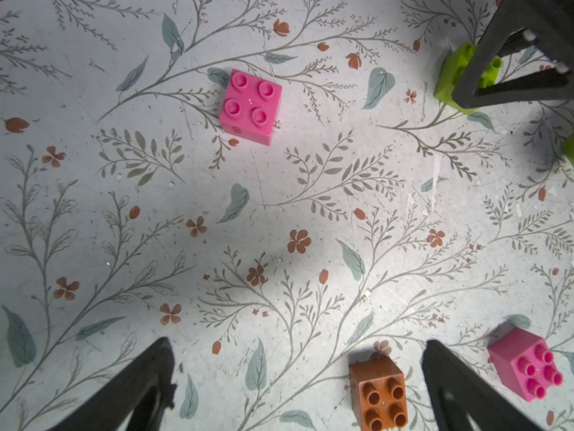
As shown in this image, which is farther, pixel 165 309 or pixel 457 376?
pixel 165 309

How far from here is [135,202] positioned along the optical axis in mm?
162

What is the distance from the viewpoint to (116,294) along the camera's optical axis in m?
0.16

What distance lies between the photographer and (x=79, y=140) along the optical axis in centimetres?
16.1

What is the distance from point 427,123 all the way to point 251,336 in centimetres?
19.3

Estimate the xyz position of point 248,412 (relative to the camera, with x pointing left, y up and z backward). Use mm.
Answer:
(25, -123, -163)

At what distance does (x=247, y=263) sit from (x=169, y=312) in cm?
5.7

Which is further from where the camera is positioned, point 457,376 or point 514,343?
point 514,343

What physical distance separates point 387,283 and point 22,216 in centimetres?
23.7

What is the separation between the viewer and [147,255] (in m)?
0.16

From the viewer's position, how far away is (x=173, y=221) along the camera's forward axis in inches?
6.43

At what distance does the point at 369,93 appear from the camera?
174 mm

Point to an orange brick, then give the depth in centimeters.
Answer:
(379, 392), 14.6 centimeters

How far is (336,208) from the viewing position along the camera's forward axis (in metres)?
0.17

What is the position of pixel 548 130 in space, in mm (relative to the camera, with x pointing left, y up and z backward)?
(-219, 66, -184)

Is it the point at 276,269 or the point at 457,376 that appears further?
the point at 276,269

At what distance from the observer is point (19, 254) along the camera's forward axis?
6.19 inches

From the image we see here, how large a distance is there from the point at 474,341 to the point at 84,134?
304 mm
